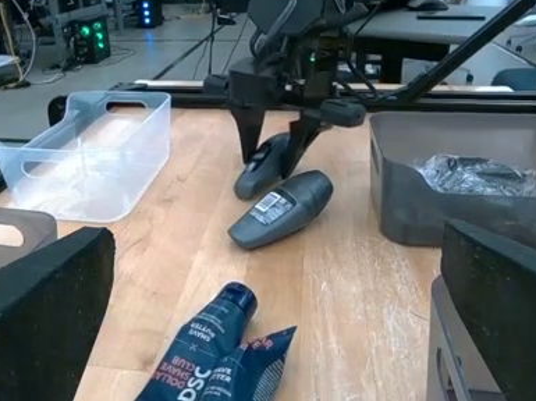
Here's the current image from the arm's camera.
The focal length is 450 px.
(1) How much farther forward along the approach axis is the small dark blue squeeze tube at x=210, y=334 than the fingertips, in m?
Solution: 0.131 m
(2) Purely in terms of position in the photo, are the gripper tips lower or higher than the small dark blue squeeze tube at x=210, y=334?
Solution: higher
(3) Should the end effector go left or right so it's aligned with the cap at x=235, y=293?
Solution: left
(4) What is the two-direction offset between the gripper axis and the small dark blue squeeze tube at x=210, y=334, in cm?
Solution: left: 2.6 cm / down: 14.6 cm
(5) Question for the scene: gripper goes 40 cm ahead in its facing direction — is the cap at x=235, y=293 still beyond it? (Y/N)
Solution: N
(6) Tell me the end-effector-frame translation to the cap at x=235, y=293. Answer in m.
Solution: left: 0.010 m / down: 0.141 m / forward: 0.165 m
